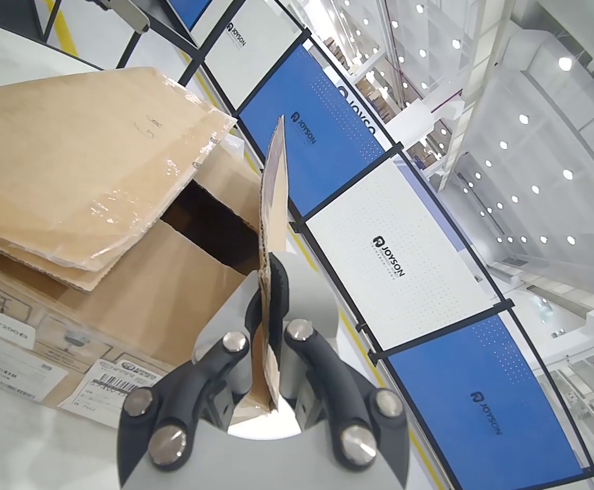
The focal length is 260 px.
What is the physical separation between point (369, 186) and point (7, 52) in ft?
7.549

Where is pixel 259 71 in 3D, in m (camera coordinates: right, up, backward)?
(-0.408, 1.817, -2.751)

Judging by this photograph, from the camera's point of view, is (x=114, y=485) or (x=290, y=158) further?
(x=290, y=158)

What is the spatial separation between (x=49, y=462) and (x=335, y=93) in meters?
2.817

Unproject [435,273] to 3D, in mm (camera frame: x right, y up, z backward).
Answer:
(1123, -260, -2175)

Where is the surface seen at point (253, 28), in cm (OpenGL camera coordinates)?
(-46.3, 228.7, -273.5)

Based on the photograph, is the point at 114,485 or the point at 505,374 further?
the point at 505,374

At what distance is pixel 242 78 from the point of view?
2.838m

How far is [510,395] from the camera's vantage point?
1.950m

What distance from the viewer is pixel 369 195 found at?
236.5 cm

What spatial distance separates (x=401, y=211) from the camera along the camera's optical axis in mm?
2263

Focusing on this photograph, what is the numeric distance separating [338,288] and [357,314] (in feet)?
0.985

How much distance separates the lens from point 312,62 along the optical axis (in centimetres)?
252.5

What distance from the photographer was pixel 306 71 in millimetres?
2556

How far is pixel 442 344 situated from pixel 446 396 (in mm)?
444

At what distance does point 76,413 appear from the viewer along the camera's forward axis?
0.635ft

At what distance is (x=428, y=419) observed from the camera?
2.197 meters

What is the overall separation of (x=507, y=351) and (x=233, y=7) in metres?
2.631

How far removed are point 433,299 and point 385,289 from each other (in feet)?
1.265

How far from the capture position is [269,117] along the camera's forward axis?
9.059 ft

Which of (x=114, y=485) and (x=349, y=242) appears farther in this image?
(x=349, y=242)
